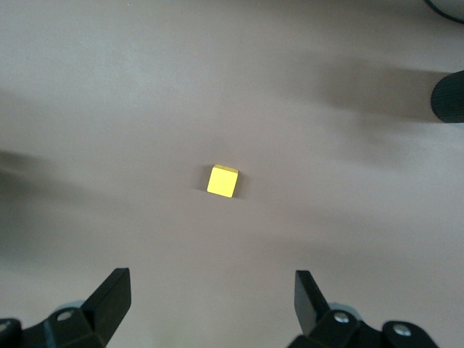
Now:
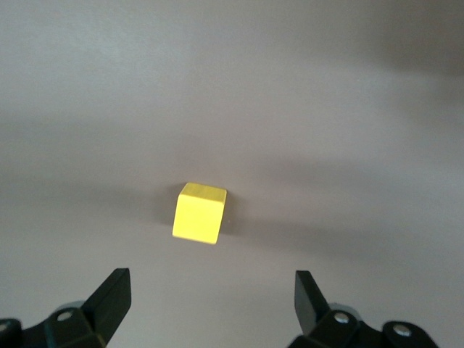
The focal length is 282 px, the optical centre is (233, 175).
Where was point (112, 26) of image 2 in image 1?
[182, 75]
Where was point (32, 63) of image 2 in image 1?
[135, 92]
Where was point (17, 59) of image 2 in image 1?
[126, 89]
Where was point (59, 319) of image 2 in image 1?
on the gripper
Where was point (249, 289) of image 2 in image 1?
[248, 235]
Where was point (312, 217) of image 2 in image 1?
[288, 189]
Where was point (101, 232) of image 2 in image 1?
[160, 193]
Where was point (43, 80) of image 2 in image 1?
[139, 101]
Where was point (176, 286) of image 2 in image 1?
[202, 231]
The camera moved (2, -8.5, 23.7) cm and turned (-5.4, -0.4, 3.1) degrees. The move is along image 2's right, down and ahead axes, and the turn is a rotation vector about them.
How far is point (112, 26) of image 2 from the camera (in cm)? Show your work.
Match in image 1: (182, 75)
Lens distortion: small
Corrected for the turn = (182, 75) rotated by (5.4, 0.4, -3.1) degrees = (176, 47)
Shift in x = 176 - 112 = 64 px
Pixels from centre = 176 - 233 = -57 px
Depth = (focal length × move right - pixels from centre × move ahead) / shift = (282 × 2 - (-57) × 23.7) / 64 = (564 - (-1350.9)) / 64 = 1914.9 / 64 = 29.9 cm
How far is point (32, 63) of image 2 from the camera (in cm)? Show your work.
Match in image 1: (135, 92)
Lens distortion: small
Corrected for the turn = (135, 92) rotated by (5.4, 0.4, -3.1) degrees = (129, 68)
Shift in x = 129 - 32 = 97 px
Pixels from centre = 129 - 233 = -104 px
Depth = (focal length × move right - pixels from centre × move ahead) / shift = (282 × 2 - (-104) × 23.7) / 97 = (564 - (-2464.8)) / 97 = 3028.8 / 97 = 31.2 cm
